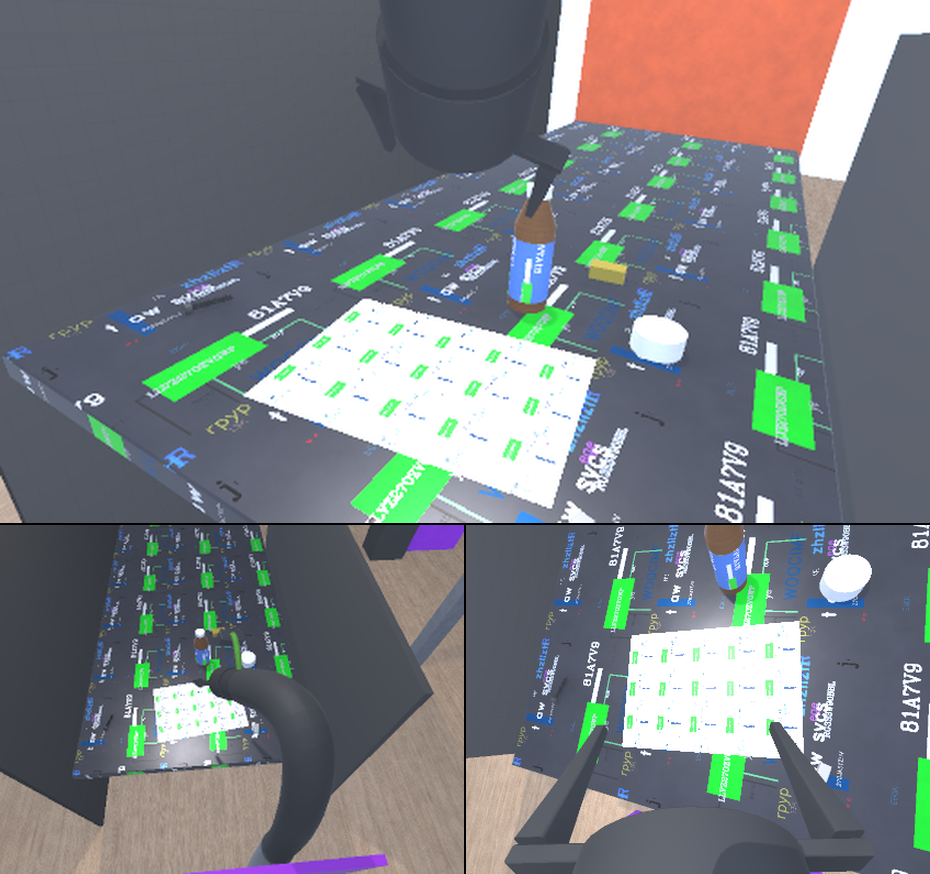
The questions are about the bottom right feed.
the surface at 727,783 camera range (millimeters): 360
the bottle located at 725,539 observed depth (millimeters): 282
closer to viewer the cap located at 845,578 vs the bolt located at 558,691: cap
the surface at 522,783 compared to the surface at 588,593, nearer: surface at 588,593
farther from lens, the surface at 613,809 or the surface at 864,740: surface at 613,809
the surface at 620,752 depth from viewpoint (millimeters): 412
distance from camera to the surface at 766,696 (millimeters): 361
